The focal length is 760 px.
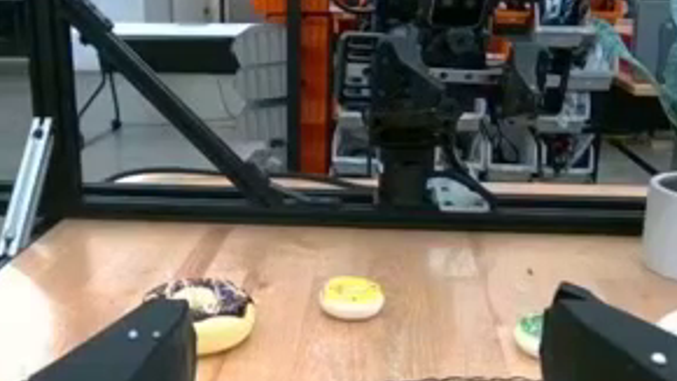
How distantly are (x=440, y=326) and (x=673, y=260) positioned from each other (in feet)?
0.760

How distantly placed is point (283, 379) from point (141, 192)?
399 mm

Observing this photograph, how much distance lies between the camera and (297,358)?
0.498 meters

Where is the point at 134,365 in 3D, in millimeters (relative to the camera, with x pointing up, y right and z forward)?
(-18, -21, 76)

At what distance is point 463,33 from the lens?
58.8 cm

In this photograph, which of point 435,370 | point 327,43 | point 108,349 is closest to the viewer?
point 108,349

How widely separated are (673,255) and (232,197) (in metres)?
0.420

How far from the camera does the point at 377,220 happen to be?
752 mm

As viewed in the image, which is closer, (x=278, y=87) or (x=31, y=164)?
(x=31, y=164)

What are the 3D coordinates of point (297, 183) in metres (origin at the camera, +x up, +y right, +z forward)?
(0.008, -0.047, 0.843)

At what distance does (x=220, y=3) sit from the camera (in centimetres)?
472.7

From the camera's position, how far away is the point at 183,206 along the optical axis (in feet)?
2.505

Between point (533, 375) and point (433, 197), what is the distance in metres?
0.313

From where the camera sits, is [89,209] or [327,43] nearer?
[89,209]

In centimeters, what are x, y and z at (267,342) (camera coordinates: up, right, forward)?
(-10.4, -5.0, 51.9)

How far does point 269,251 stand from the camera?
2.268 ft

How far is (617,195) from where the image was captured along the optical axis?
0.812 metres

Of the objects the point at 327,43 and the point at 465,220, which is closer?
the point at 465,220

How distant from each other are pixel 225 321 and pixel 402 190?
0.998 ft

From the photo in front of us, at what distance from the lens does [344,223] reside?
0.757 m

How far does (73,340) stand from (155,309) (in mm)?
461

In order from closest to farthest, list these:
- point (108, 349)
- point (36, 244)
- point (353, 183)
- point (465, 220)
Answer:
point (108, 349) → point (36, 244) → point (465, 220) → point (353, 183)

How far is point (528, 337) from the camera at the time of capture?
1.716ft
